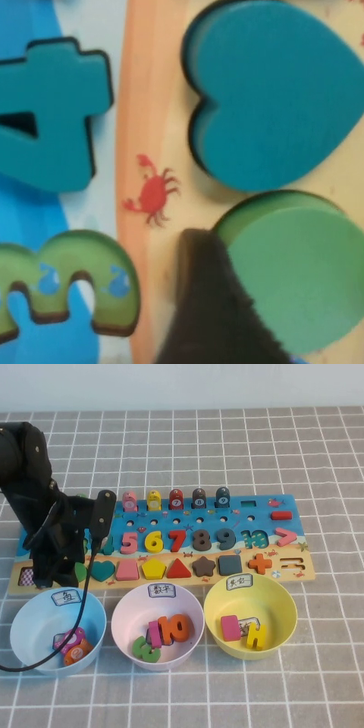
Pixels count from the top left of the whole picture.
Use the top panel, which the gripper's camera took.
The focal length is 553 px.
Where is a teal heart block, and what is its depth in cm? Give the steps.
Location: (283, 91)
Edge pixels: (191, 23), (326, 158)
Apparent size = √((326 - 191)² + (158 - 23)²) = 191 px
Real size ≈ 3.6 cm
Depth = focal length × real size / apparent size = 553 × 3.6 / 191 = 10.4 cm
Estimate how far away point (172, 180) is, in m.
0.11
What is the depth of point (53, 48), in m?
0.10
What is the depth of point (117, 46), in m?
0.10
